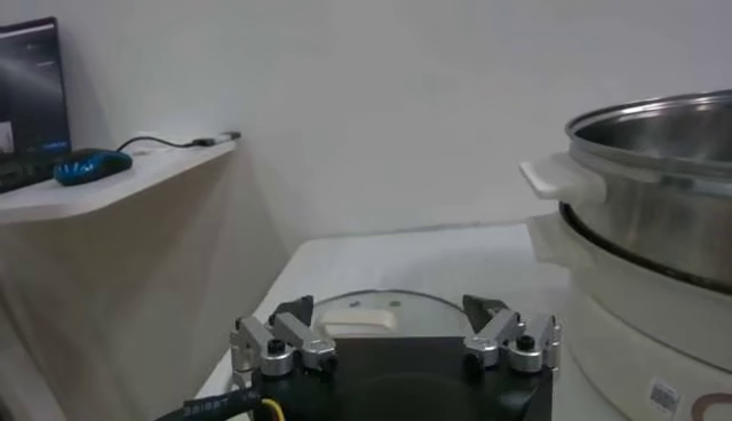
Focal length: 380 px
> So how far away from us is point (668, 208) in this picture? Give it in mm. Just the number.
220
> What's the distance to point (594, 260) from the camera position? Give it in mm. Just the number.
281
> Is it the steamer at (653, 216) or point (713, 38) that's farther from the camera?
point (713, 38)
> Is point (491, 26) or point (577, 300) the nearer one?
point (577, 300)
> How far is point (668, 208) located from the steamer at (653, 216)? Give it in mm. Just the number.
12
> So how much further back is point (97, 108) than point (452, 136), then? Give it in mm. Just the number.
96
